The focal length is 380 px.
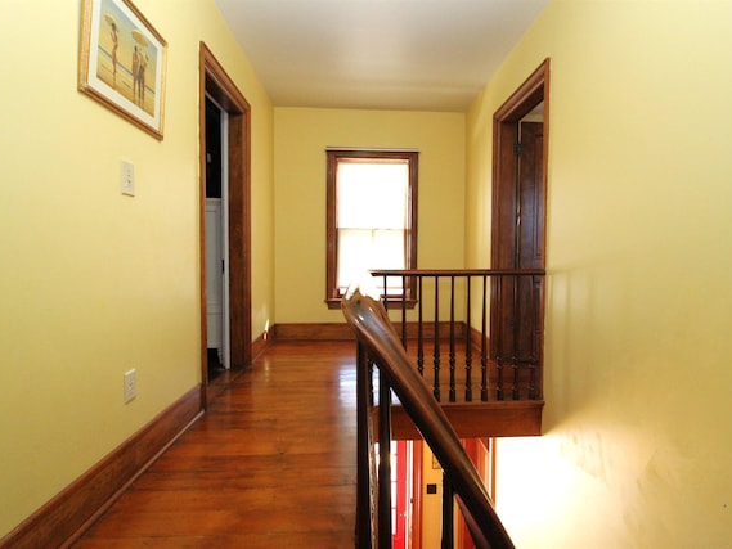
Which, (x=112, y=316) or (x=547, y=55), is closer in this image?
(x=112, y=316)

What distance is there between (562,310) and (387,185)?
266 centimetres

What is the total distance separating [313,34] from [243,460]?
2.83 m

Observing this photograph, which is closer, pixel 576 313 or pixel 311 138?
pixel 576 313

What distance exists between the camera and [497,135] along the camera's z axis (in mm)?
3328

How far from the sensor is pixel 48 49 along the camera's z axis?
3.88ft

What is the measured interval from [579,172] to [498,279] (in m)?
1.24

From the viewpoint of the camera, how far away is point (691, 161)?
131cm

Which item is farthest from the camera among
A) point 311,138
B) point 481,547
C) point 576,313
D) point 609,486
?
point 311,138

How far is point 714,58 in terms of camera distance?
122 cm

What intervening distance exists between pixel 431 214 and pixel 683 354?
3201mm

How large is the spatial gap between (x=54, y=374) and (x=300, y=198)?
132 inches

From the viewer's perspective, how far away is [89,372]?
139cm

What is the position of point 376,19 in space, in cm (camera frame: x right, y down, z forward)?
(7, -174, 260)

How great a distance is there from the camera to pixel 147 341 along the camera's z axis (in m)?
1.76

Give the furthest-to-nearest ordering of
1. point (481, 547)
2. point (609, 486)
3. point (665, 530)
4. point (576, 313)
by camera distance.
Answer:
point (576, 313), point (609, 486), point (665, 530), point (481, 547)

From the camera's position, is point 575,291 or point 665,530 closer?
point 665,530

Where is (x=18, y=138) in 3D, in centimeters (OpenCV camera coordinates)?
(-96, -38, 109)

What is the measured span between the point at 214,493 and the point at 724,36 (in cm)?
245

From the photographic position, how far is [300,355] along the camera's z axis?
376 centimetres

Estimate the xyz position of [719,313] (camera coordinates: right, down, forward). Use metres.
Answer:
(1.17, 0.13, 1.21)

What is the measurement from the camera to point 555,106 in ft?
7.65

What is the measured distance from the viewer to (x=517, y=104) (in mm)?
2911
